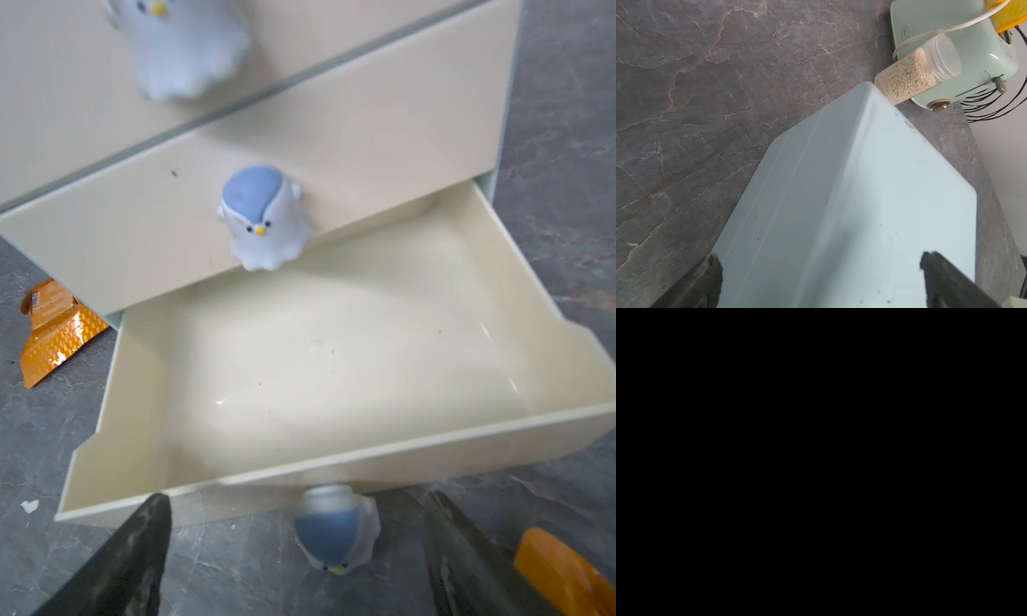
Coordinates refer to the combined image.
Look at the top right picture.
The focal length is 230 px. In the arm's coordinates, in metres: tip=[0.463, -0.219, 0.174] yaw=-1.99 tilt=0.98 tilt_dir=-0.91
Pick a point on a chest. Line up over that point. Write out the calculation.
Chest: at (851, 209)
Going straight down, the gripper lands at: (820, 262)
Gap right in the picture ≈ 0.018 m
Gap up in the picture ≈ 0.021 m
Picture right, in the arm's axes = (cos(yaw), sin(yaw)) = (cos(-1.99), sin(-1.99)) = (-0.407, -0.913)
Picture up, in the arm's axes = (-sin(yaw), cos(yaw)) = (0.913, -0.407)
Move = gap right × picture right + gap up × picture up = 0.018 × (-0.407, -0.913) + 0.021 × (0.913, -0.407) = (0.012, -0.025) m
Target = tip + move = (0.463, -0.219) + (0.012, -0.025) = (0.475, -0.244) m
Length of the move = √(0.012² + (-0.025)²) = 0.028 m
Lined up to begin with (within 0.02 m)? 0.028 ≥ 0.02, so no
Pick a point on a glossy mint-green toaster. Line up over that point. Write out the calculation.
Glossy mint-green toaster: at (948, 11)
Going straight down, the gripper lands at: (820, 262)
Gap right in the picture ≈ 0.278 m
Gap up in the picture ≈ 0.318 m
Picture right, in the arm's axes = (cos(yaw), sin(yaw)) = (cos(-1.99), sin(-1.99)) = (-0.407, -0.913)
Picture up, in the arm's axes = (-sin(yaw), cos(yaw)) = (0.913, -0.407)
Move = gap right × picture right + gap up × picture up = 0.278 × (-0.407, -0.913) + 0.318 × (0.913, -0.407) = (0.177, -0.383) m
Target = tip + move = (0.463, -0.219) + (0.177, -0.383) = (0.640, -0.602) m
Length of the move = √(0.177² + (-0.383)²) = 0.422 m
Lined up to begin with (within 0.02 m)? 0.422 ≥ 0.02, so no
